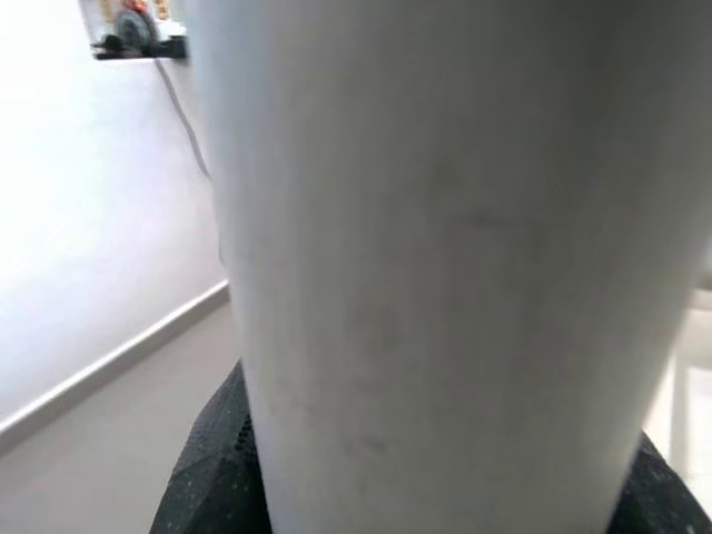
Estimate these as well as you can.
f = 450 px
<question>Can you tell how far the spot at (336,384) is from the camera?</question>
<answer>6.8 cm.</answer>
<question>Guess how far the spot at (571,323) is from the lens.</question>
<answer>6.4 cm.</answer>
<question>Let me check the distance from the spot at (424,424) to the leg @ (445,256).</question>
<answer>2.5 cm.</answer>
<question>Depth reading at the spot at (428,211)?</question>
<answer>6.2 cm.</answer>
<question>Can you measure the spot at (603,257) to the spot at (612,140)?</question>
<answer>1.5 cm.</answer>
